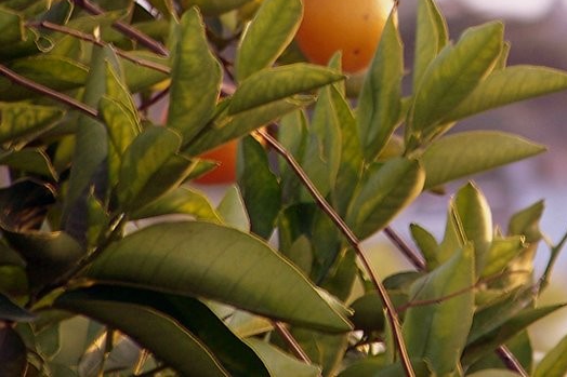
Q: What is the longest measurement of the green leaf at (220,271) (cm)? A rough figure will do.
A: Around 12 cm
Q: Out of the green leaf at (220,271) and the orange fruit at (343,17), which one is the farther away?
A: The orange fruit
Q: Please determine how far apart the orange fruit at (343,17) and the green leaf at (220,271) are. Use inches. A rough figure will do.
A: Around 17 in
